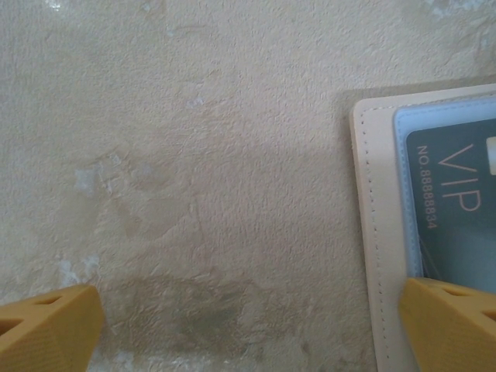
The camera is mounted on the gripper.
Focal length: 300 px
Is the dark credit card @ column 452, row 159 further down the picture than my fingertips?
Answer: No.
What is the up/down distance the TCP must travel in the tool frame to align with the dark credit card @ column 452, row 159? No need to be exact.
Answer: Moving 0.04 m up aligns it.
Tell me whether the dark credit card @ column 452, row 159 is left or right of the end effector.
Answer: Right, that's it.
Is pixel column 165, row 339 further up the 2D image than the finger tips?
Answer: No.
